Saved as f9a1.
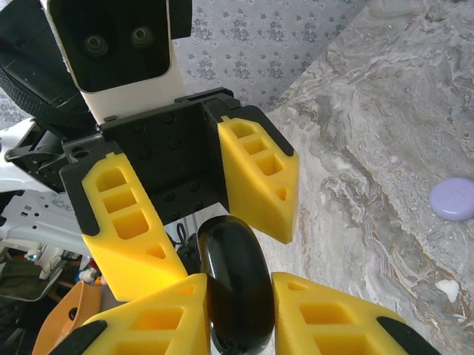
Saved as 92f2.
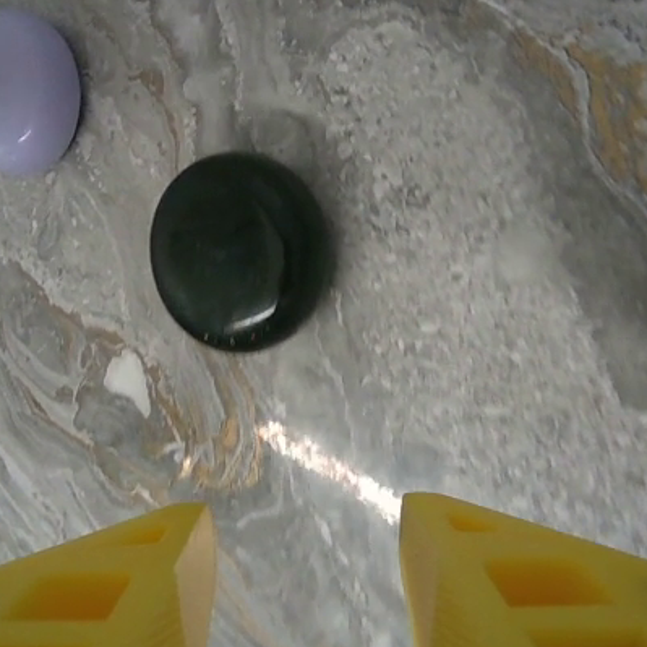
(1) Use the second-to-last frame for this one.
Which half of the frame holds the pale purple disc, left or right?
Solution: right
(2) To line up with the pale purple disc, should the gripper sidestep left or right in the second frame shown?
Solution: left
